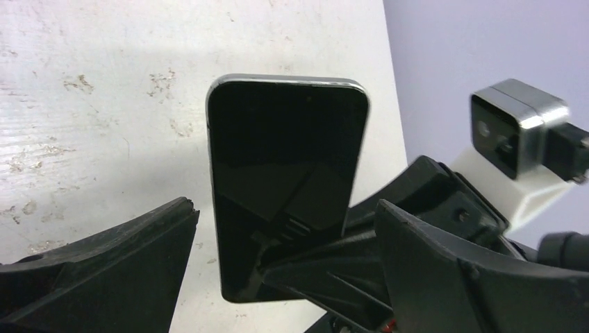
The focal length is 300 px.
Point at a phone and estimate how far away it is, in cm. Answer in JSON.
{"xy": [287, 121], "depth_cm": 12.4}
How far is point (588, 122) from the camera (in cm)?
50.1
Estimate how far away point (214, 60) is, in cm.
34.1
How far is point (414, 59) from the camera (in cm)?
66.3
